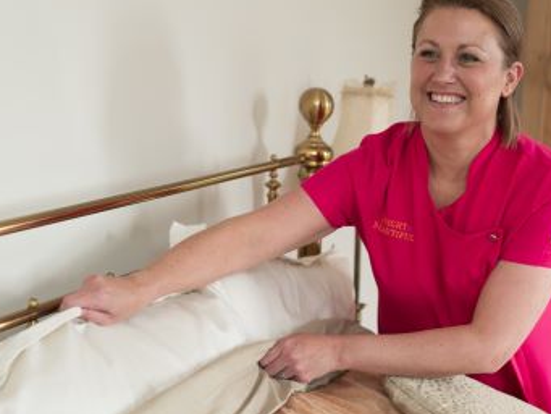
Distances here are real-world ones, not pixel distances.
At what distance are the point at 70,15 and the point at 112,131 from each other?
228mm

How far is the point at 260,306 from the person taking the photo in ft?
5.29

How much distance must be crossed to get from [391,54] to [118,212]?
1.38 m

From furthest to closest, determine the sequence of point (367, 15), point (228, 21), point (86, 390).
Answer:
point (367, 15) > point (228, 21) > point (86, 390)

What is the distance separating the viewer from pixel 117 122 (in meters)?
1.68

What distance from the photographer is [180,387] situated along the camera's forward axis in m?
1.29

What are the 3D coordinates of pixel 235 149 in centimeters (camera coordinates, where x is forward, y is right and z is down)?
(203, -9, -13)

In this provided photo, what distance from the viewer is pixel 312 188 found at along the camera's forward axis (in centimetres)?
172

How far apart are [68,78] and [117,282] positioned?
1.19 feet

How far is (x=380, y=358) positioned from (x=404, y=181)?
1.14 ft

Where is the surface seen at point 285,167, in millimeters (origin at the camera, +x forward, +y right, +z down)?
(2141, 23, -93)

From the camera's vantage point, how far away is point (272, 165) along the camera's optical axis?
2.04 meters

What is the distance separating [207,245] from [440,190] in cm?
43

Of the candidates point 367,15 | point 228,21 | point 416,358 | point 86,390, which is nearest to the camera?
point 86,390

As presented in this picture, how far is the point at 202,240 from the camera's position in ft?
5.19

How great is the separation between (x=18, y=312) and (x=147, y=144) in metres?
0.49

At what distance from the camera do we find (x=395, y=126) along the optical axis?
1.76m

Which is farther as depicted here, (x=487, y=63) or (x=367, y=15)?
(x=367, y=15)

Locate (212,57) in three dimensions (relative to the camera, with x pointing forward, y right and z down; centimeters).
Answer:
(192, -13, -31)

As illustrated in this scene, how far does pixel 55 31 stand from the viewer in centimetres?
151

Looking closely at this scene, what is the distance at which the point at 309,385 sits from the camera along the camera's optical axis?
1.53 m

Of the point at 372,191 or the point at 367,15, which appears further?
the point at 367,15

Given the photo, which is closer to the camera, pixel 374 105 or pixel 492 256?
pixel 492 256
